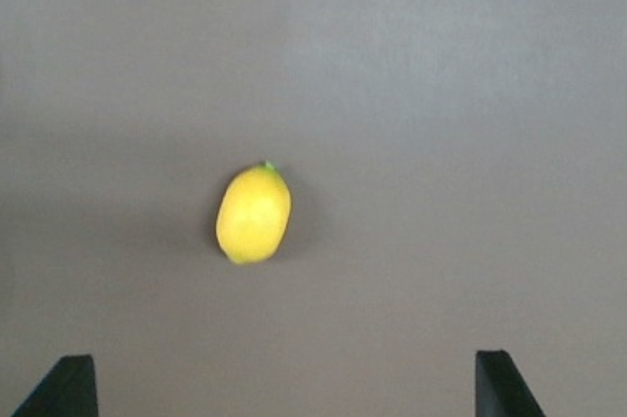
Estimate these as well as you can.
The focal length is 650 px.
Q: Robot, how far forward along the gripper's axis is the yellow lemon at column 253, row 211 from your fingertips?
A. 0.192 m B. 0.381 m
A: B.
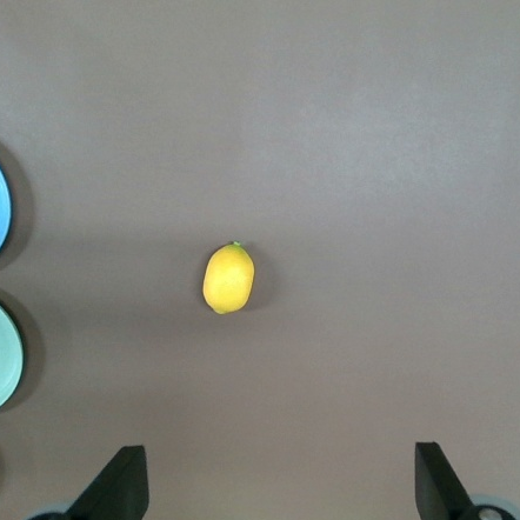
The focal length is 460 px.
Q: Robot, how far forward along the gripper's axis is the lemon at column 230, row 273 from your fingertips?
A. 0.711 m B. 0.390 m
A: B.
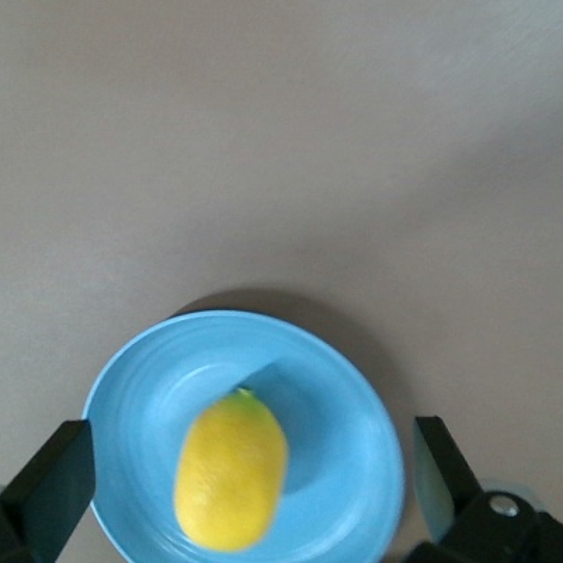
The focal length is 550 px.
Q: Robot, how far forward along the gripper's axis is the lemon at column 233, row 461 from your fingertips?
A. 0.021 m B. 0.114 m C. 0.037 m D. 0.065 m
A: B.
